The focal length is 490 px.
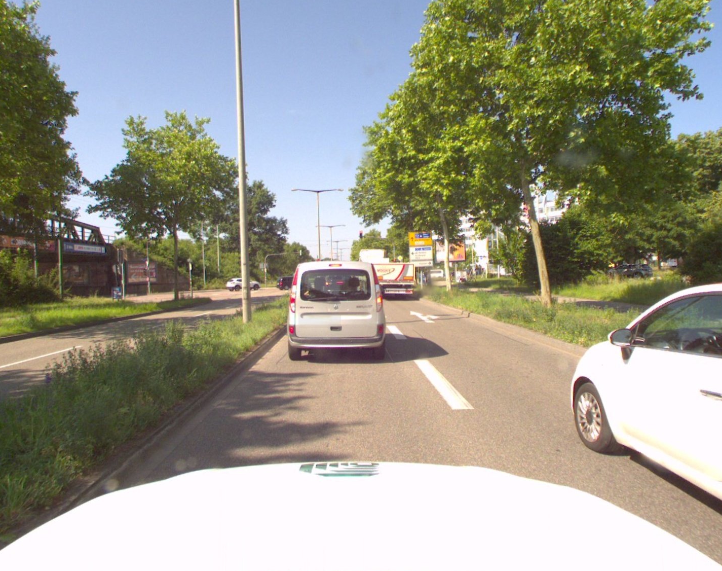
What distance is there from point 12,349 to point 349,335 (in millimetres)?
9303

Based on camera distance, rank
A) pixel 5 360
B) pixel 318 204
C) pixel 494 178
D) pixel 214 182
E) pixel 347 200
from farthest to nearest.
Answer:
pixel 318 204, pixel 347 200, pixel 214 182, pixel 494 178, pixel 5 360

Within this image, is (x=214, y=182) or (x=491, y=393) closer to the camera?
(x=491, y=393)

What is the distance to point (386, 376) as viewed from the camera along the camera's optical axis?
7.48 metres

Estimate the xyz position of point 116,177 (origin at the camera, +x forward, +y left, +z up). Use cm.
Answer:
(2858, 1477, 640)

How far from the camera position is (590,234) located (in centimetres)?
3154

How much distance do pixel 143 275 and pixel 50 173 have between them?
5035 centimetres

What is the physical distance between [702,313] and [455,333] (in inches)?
382

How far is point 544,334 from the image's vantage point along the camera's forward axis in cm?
1145

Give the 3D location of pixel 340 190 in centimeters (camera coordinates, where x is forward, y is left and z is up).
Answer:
(5024, 232, 962)

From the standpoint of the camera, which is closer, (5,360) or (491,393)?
(491,393)

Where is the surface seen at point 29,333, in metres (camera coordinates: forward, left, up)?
(14.53, 10.22, -1.47)

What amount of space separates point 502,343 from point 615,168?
6799 mm

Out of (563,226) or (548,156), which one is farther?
(563,226)

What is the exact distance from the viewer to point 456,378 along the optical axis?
24.0ft

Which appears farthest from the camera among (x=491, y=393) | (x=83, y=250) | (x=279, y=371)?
(x=83, y=250)

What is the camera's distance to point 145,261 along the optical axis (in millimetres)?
56599

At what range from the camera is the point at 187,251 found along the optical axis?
74.0 m

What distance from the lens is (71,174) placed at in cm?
1695

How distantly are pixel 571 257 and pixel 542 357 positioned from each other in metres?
24.6

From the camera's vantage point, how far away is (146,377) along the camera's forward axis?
16.1 ft

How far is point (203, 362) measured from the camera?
22.5ft

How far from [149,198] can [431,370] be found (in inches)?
1068
